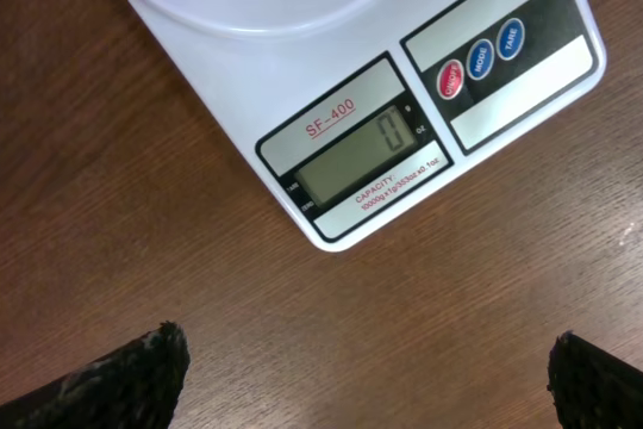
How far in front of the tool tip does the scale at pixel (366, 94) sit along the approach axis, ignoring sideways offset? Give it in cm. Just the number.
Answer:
9.4
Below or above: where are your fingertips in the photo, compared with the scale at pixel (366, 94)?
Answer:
below
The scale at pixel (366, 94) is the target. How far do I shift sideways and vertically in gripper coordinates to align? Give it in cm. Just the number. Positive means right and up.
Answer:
-0.3, 4.7
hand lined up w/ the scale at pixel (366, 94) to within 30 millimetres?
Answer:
no
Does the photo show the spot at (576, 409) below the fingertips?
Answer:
yes
